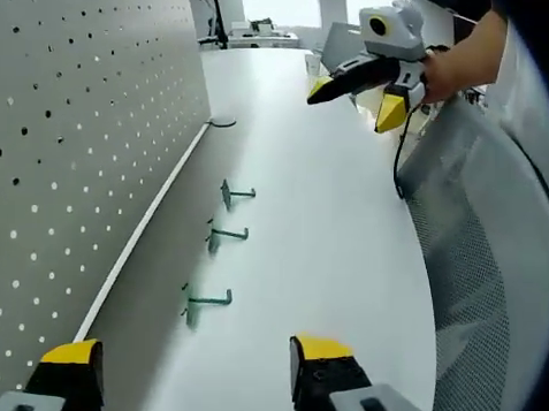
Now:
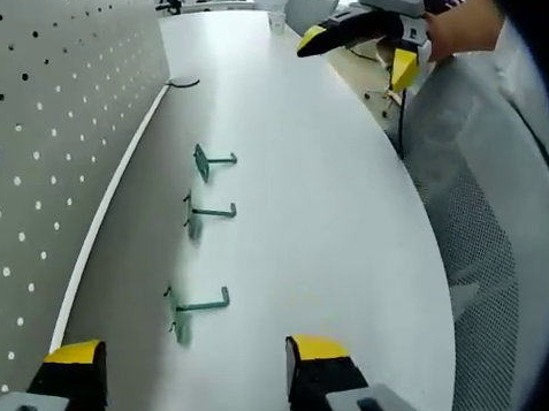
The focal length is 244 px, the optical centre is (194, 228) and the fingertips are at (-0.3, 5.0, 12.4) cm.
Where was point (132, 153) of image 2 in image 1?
[169, 187]
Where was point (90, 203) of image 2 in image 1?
[123, 231]
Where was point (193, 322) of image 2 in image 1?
[202, 313]
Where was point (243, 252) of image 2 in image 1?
[249, 265]
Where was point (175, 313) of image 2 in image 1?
[188, 302]
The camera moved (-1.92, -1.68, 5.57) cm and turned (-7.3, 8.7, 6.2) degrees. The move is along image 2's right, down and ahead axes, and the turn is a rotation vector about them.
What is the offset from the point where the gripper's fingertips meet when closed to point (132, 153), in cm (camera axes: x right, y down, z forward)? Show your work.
In image 1: (169, 187)
Lens distortion: small
Without the rotation = (169, 187) rotated by (7.3, -8.7, -6.2) degrees = (123, 158)
Shift in x = 123 - 132 = -9 px, too small to triangulate
Estimated depth: about 28.3 cm
Right of the camera: about -7.6 cm
Down from the camera: about -9.1 cm
Offset = (right, down, depth) - fingertips = (-7.6, -9.1, 28.3) - (-0.3, 5.0, 12.4) = (-7.3, -14.1, 15.9) cm
Would the fingertips close on that exact spot? no
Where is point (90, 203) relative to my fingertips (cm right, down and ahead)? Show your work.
In image 1: (123, 231)
Lens distortion: too large to triangulate
Estimated depth: about 21.1 cm
Right of the camera: about -9.7 cm
Down from the camera: about -2.3 cm
Offset = (right, down, depth) - fingertips = (-9.7, -2.3, 21.1) - (-0.3, 5.0, 12.4) = (-9.4, -7.3, 8.7) cm
Would the fingertips close on that exact spot? no
